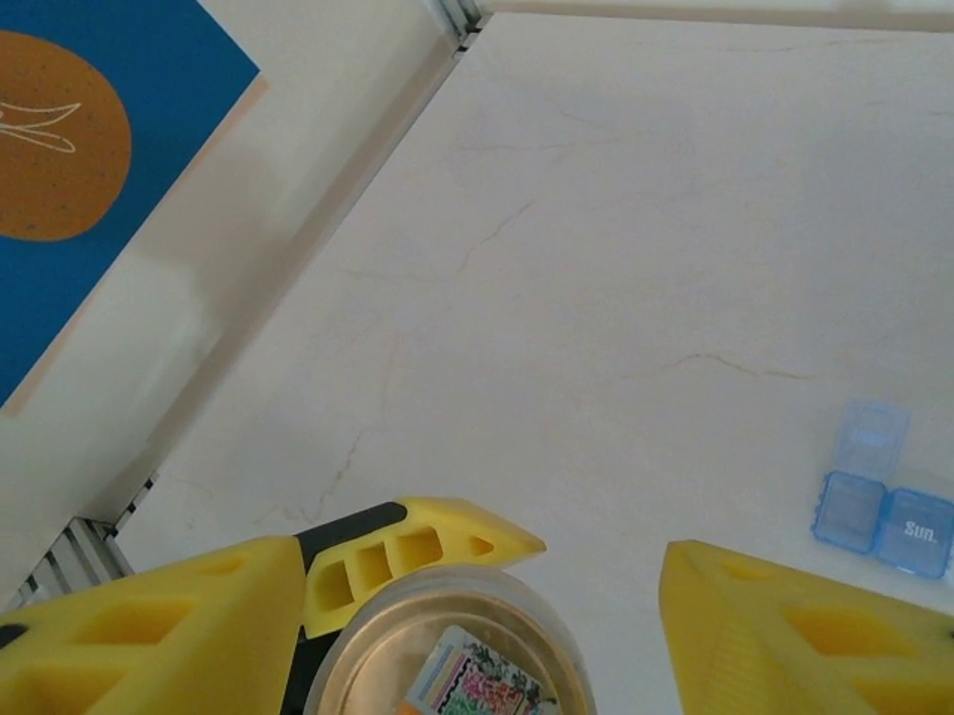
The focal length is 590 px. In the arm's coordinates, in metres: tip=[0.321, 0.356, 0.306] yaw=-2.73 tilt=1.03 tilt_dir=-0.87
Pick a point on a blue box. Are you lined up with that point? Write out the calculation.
Blue box: at (915, 535)
Where the gripper would land, going straight down: (494, 571)
Offset right in the picture ≈ 0.111 m
Offset up in the picture ≈ 0.047 m
Picture right, in the arm's axes = (cos(yaw), sin(yaw)) = (cos(-2.73), sin(-2.73)) = (-0.916, -0.400)
Picture up, in the arm's axes = (-sin(yaw), cos(yaw)) = (0.400, -0.916)
Move = offset right × picture right + offset up × picture up = 0.111 × (-0.916, -0.400) + 0.047 × (0.400, -0.916) = (-0.083, -0.087) m
Goal = tip + move = (0.321, 0.356) + (-0.083, -0.087) = (0.238, 0.269) m
Distance to move = √((-0.083)² + (-0.087)²) = 0.120 m
Lined up (within 0.02 m)? 0.120 ≥ 0.02, so no
